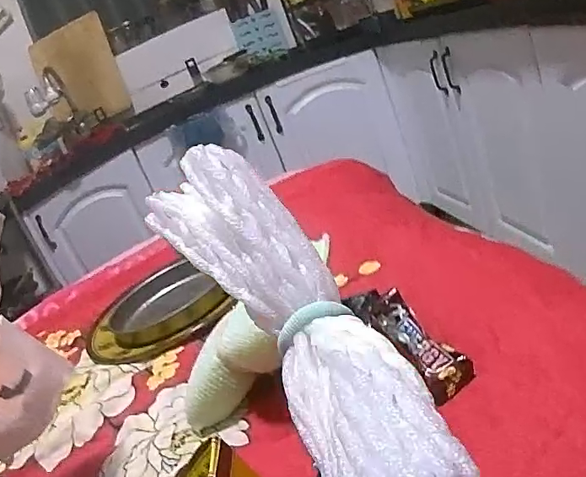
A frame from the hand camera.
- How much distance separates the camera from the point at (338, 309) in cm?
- approx. 12.7 centimetres
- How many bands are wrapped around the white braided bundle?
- There is one band around it.
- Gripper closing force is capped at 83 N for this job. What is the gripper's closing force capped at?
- 83 N
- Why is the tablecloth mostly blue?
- It isn't; it's mostly red.
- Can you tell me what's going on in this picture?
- A bundle of white braided cord held by a pale band is seen close up above a table with a floral-patterned cloth, with kitchen cupboards and a worktop behind it.
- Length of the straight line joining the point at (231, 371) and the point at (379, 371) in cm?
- approx. 20.1 centimetres
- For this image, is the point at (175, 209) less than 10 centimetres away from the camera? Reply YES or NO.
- NO
